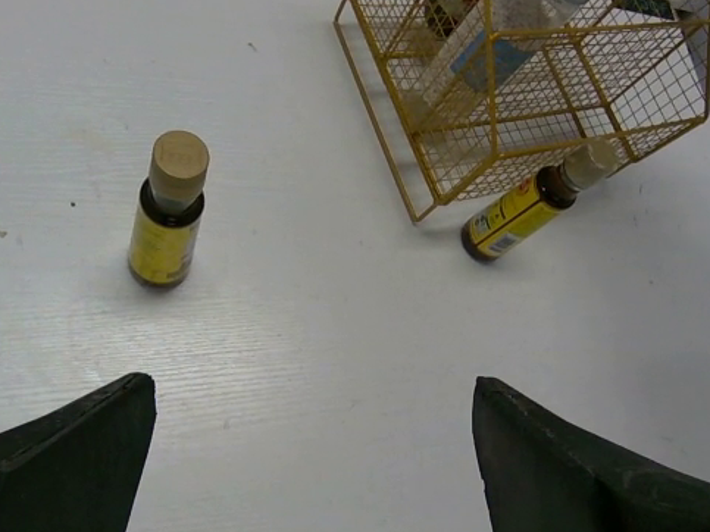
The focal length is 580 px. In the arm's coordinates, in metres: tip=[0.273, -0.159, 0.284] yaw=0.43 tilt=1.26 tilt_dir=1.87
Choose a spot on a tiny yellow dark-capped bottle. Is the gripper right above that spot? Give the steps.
Tiny yellow dark-capped bottle: at (171, 206)
Where the gripper would land: (173, 472)
Gap right in the image ≈ -0.028 m
Gap up in the image ≈ 0.127 m
Image right, in the arm's axes = (cos(yaw), sin(yaw)) = (cos(0.43), sin(0.43)) = (0.909, 0.417)
Image up, in the arm's axes = (-sin(yaw), cos(yaw)) = (-0.417, 0.909)
Move = gap right * image right + gap up * image up = -0.028 * (0.909, 0.417) + 0.127 * (-0.417, 0.909) = (-0.078, 0.104) m
Target = tip + move = (0.273, -0.159) + (-0.078, 0.104) = (0.195, -0.055) m
Distance to move = sqrt((-0.078)^2 + 0.104^2) = 0.130 m
Lined up (within 0.02 m)? 0.130 >= 0.02, so no
